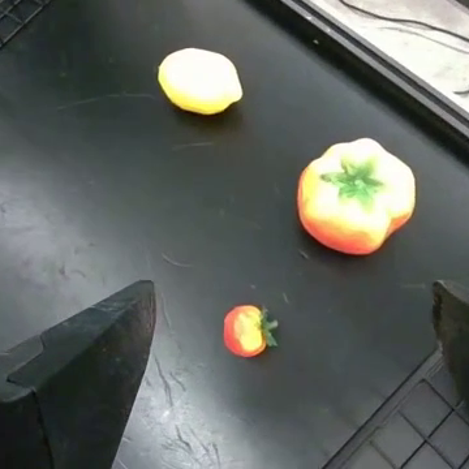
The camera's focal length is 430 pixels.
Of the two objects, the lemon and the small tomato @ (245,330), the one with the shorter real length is the small tomato.
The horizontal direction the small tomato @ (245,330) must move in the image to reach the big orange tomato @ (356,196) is right.
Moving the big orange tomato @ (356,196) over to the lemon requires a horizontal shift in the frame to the left.
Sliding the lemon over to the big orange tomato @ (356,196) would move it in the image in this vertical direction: down.
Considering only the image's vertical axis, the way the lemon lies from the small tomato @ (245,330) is up.
